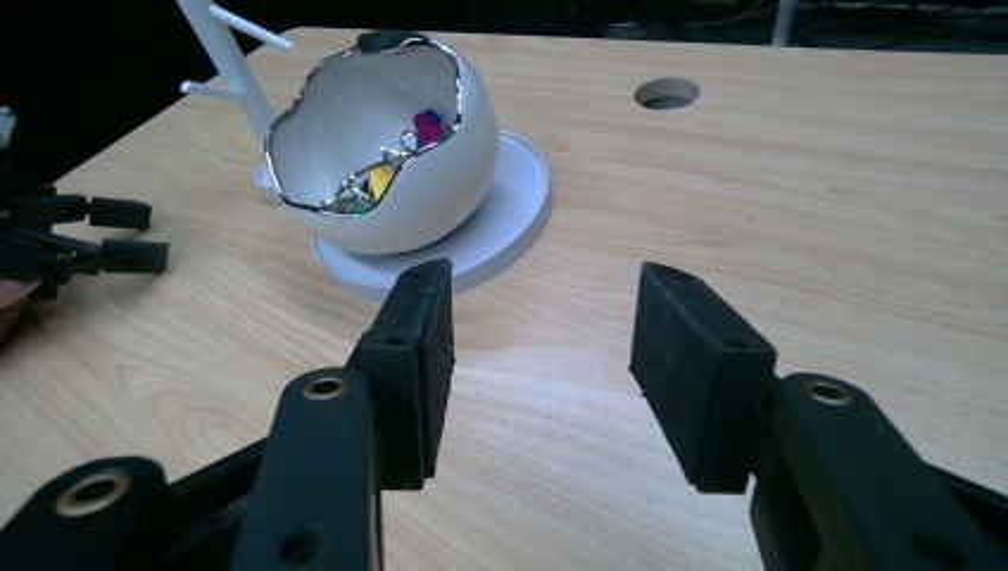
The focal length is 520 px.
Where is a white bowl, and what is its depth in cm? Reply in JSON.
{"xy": [398, 77], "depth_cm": 33.1}
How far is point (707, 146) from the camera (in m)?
0.354
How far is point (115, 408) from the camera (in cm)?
30.7
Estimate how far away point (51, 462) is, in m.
0.290
